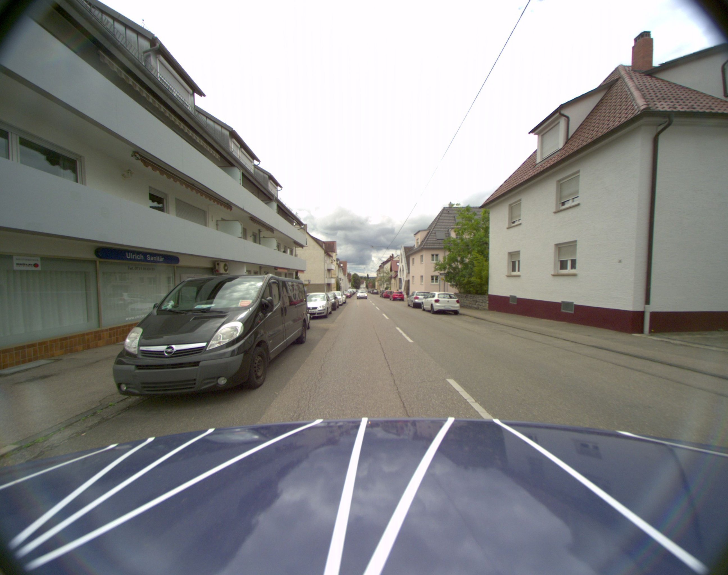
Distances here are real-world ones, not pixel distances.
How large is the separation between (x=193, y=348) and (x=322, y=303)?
36.7 ft

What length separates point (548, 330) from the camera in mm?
10339

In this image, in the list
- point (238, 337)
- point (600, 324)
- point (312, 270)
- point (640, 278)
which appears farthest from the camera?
point (312, 270)

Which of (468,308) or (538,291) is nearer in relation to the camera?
(538,291)

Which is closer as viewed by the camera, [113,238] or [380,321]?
[113,238]

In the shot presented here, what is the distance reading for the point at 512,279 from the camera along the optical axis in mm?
15031

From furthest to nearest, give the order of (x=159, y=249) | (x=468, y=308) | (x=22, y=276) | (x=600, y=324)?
(x=468, y=308), (x=600, y=324), (x=159, y=249), (x=22, y=276)

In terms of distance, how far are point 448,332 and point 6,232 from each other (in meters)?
11.1

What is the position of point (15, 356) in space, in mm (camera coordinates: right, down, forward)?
(-7473, 1422, 5463)

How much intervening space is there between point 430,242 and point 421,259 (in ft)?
10.4

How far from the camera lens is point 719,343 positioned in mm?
7582

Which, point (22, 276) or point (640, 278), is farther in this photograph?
point (640, 278)

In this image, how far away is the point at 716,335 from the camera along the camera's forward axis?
8.38m

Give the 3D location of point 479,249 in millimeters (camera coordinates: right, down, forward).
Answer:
(8589, -3075, 19335)

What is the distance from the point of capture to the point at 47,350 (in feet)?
19.8

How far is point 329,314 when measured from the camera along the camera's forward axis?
16.7m

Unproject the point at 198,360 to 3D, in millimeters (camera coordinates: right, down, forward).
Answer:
(-2189, 912, 3351)

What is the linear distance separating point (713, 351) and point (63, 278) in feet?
55.9

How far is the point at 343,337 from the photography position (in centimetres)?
910

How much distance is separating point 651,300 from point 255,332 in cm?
1194

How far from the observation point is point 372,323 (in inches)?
487

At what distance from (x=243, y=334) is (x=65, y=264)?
6369mm

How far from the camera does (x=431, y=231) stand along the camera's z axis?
35.7 metres
